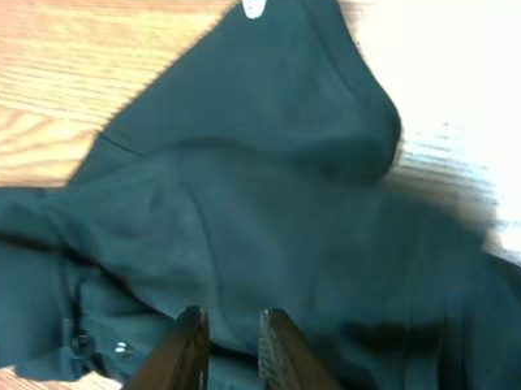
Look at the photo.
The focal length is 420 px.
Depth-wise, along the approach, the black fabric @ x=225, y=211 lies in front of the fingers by 135 millimeters.
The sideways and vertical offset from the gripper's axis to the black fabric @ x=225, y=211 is 4 millimeters to the left and 45 millimeters down.
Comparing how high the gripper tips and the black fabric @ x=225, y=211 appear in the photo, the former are lower.
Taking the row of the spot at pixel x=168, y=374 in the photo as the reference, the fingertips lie above it.
